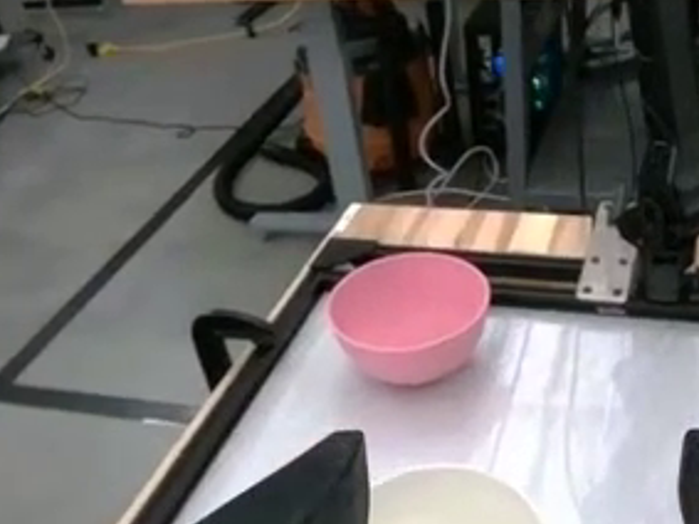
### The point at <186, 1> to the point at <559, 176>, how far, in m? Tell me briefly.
distance from the point at <186, 1> to the point at <559, 176> is roughly 1.31 metres

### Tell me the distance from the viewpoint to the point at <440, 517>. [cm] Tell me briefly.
The point at <440, 517> has a depth from the camera of 55 centimetres.

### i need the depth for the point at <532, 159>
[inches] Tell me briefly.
The point at <532, 159> lies at roughly 112 inches from the camera.

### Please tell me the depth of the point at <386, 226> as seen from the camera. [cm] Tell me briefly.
The point at <386, 226> appears at a camera distance of 105 centimetres.

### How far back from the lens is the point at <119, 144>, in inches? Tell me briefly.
Along the camera's viewing axis, the point at <119, 144> is 156 inches out.

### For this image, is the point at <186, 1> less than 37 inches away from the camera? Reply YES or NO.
NO

